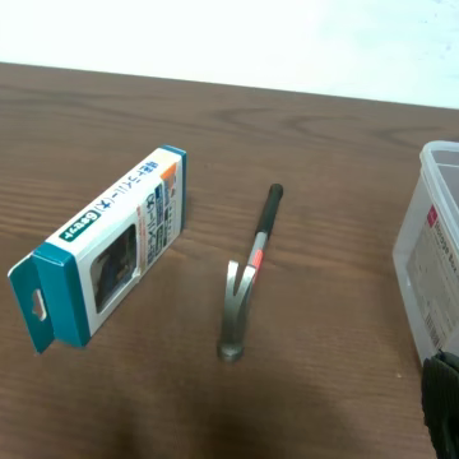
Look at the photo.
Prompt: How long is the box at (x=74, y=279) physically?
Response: About 14.6 cm

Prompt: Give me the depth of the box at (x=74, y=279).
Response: About 22.6 cm

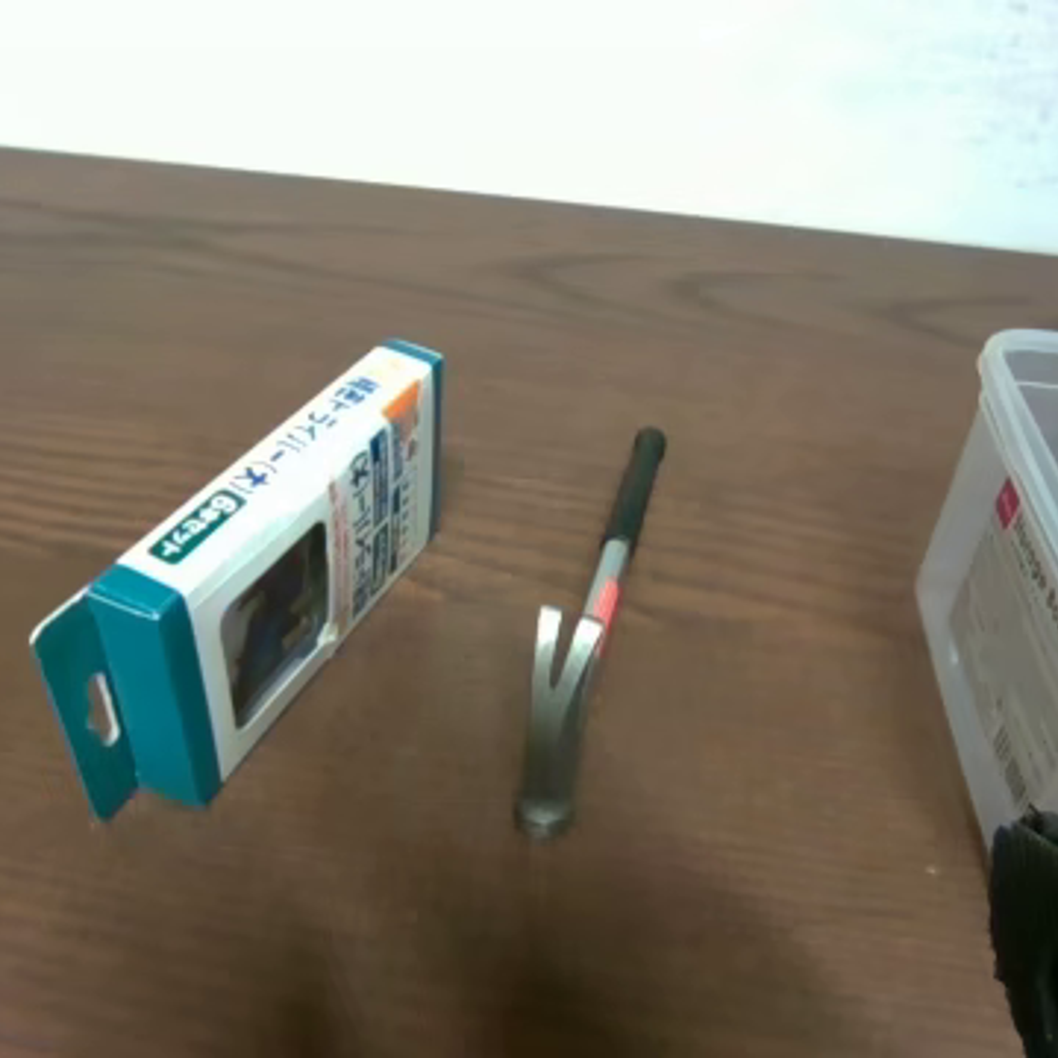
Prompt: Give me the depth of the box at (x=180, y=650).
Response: About 22.4 cm

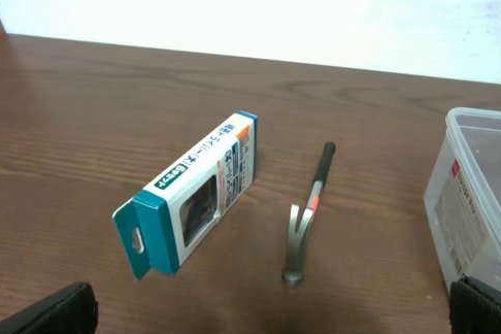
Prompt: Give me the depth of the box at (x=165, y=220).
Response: About 22.4 cm

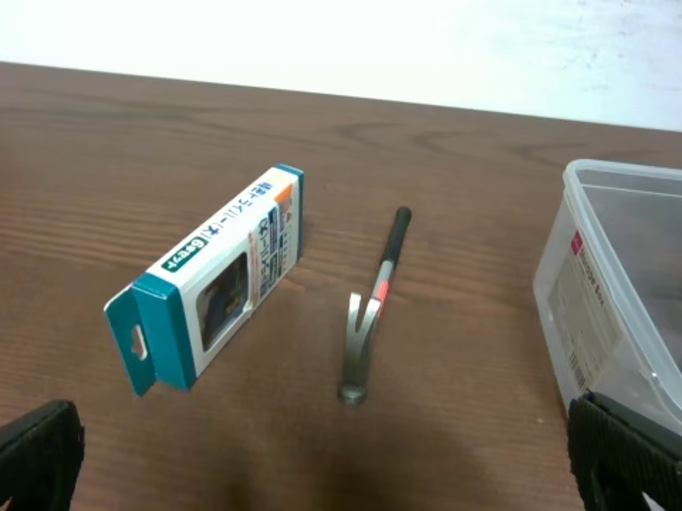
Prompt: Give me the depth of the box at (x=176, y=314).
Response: About 22.4 cm

